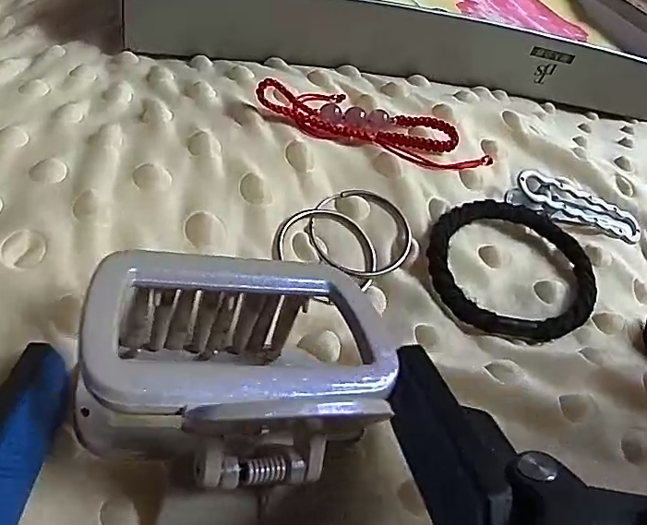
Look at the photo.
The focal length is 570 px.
Let me know whether point column 154, row 292 is farther from the camera than 5 cm. Write 1 for yes and 0 for no.
Answer:
1
Point column 126, row 225 — depth, in cm?
Answer:
About 13.6 cm
Is it more than 10 cm from the camera to point column 65, row 16? Write 1 for yes and 0 for no.
Answer:
1
Using depth, how far is point column 154, row 292 from point column 115, row 121, in cm?
Answer:
About 8.1 cm
